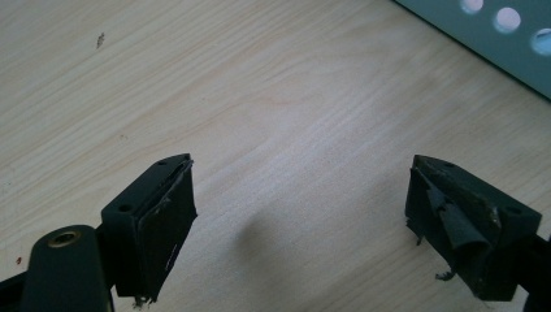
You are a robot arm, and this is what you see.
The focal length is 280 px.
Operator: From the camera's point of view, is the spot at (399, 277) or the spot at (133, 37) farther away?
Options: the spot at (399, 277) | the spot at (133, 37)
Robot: the spot at (133, 37)
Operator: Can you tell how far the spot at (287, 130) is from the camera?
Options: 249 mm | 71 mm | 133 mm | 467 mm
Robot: 133 mm
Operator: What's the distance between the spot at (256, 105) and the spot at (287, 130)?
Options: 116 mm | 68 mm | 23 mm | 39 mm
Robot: 23 mm
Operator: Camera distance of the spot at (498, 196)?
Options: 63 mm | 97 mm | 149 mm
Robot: 63 mm
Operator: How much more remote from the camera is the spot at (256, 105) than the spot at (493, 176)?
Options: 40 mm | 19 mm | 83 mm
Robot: 40 mm
